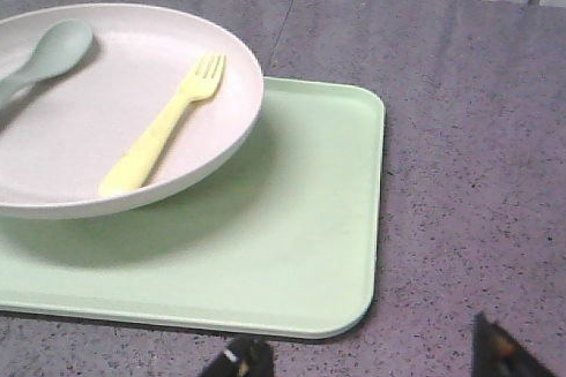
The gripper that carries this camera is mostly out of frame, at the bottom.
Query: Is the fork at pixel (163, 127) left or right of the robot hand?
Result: left
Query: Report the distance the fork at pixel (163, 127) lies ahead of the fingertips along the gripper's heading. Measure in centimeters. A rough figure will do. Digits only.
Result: 32
